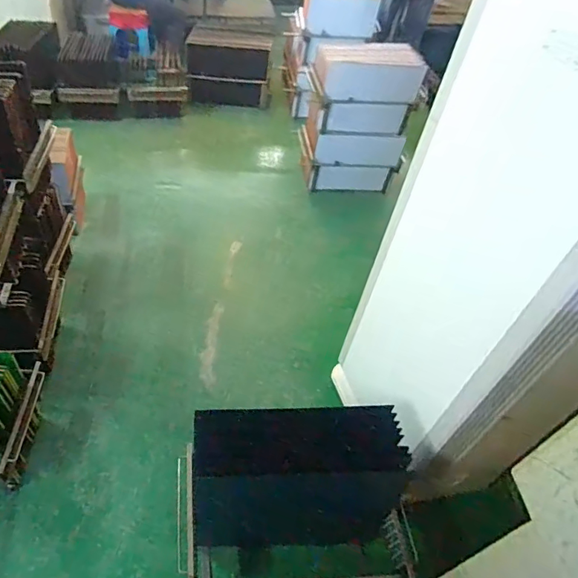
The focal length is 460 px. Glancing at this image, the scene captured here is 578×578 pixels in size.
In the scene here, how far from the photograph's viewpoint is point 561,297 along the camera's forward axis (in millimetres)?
974

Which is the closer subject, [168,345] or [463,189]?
[463,189]

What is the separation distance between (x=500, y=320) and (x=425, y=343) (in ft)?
1.06

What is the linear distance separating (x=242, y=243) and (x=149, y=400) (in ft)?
3.89

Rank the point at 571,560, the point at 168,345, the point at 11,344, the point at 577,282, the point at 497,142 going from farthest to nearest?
the point at 168,345, the point at 11,344, the point at 497,142, the point at 577,282, the point at 571,560

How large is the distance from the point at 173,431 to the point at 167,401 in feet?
0.53

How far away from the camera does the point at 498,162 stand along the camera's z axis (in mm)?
1102

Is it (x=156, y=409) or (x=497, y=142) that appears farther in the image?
(x=156, y=409)

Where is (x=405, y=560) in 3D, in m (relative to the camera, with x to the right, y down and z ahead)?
(0.314, 0.764, 1.300)

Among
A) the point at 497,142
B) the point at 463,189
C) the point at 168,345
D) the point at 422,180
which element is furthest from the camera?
the point at 168,345

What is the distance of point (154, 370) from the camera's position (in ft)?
6.13

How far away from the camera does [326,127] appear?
281.1 cm

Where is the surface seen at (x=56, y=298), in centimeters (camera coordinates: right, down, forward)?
(-96.6, 4.2, 175.8)

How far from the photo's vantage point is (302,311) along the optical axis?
233.9 centimetres

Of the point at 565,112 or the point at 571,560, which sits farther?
the point at 565,112

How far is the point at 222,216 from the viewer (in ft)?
9.60

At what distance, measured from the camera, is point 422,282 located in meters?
1.40

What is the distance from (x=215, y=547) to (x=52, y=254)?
4.686 ft

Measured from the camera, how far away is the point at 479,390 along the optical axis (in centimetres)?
121.7

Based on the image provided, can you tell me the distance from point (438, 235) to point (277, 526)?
95.6cm

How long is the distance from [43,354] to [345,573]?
4.117 ft

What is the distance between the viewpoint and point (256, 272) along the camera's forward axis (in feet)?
8.38

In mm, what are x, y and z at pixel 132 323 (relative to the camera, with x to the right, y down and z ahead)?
(-744, 167, 2050)
